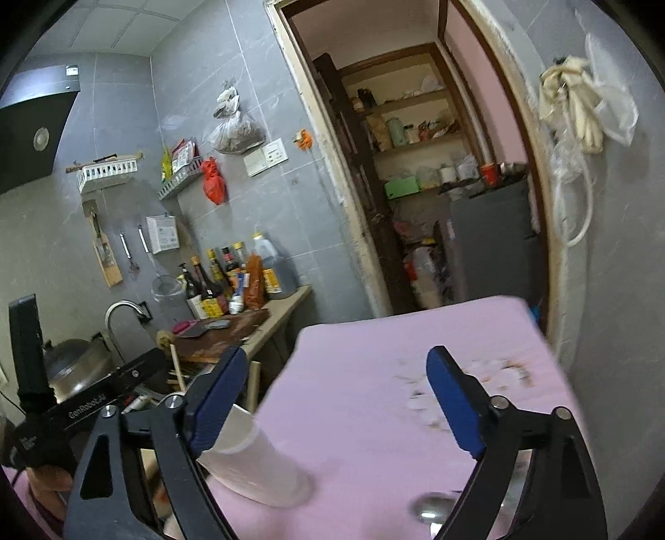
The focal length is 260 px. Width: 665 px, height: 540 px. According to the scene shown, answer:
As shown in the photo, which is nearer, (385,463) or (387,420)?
(385,463)

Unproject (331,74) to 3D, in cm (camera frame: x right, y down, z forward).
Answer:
(-2.0, -134.8, 127.8)

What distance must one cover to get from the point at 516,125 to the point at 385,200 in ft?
3.546

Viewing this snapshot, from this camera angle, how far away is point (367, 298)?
926mm

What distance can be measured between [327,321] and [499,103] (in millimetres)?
1477

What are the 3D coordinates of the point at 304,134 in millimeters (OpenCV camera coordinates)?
(-99, -481, 744)

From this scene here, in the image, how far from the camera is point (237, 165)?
86.1 cm

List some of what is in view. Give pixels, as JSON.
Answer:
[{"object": "spoon", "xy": [432, 509]}]

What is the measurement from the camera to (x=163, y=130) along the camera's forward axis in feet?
2.941

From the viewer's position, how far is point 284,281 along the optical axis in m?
0.907

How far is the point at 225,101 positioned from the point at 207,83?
0.828 feet

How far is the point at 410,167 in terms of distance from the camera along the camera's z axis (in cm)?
188.7

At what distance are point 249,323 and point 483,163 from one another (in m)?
1.878

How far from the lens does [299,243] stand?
91.7cm

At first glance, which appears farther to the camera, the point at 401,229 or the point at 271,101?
the point at 401,229

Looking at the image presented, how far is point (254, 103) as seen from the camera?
29.36 inches

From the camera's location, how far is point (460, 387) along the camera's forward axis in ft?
0.253

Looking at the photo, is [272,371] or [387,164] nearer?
[272,371]
